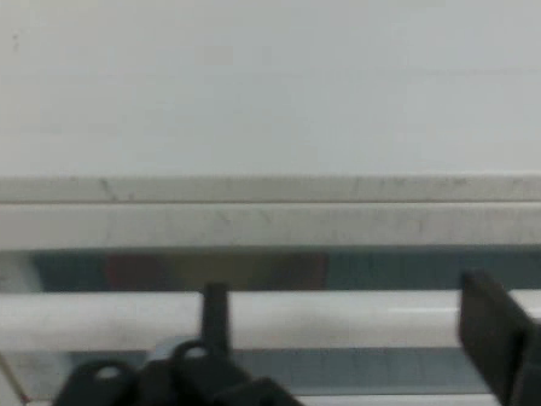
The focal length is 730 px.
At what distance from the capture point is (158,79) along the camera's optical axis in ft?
1.015

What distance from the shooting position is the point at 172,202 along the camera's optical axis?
290mm

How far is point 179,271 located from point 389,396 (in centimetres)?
18.4

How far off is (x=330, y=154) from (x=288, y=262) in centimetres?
7.8

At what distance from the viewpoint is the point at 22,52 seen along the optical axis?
31.6cm

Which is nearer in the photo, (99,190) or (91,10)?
(99,190)

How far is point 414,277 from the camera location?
35.7cm

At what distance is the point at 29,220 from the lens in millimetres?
292

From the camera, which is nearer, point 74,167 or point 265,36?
point 74,167

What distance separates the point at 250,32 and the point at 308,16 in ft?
0.093

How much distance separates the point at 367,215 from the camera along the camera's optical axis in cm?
29.7

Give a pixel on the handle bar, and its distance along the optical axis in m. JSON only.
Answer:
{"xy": [88, 319], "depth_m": 0.261}

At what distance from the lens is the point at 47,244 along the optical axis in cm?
30.2

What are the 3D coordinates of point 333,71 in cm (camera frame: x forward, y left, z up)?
(31.5, -2.7, 5.6)

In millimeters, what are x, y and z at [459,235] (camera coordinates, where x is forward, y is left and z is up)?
(307, -78, -13)

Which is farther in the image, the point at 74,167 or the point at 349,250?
the point at 349,250

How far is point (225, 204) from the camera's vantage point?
0.291 meters

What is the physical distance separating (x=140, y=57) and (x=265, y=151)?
0.246 ft
